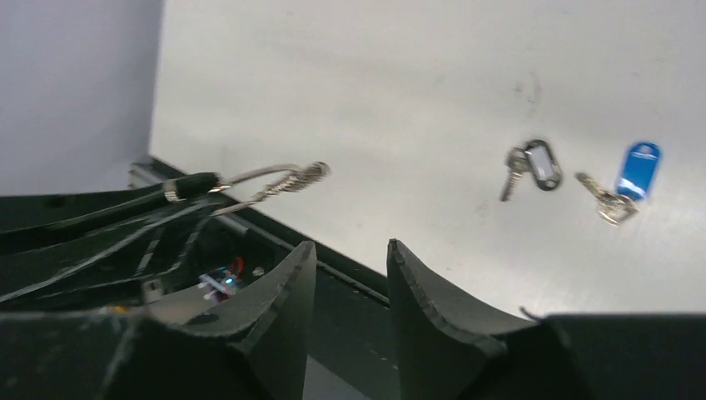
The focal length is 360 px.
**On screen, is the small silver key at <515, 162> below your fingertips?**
no

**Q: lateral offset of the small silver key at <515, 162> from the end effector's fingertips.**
right by 6.1 inches

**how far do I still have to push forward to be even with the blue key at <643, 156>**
5.1 inches

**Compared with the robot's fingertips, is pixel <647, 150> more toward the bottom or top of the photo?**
top

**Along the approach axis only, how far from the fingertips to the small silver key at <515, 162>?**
6.4 inches

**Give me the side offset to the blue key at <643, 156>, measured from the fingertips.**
right by 9.2 inches

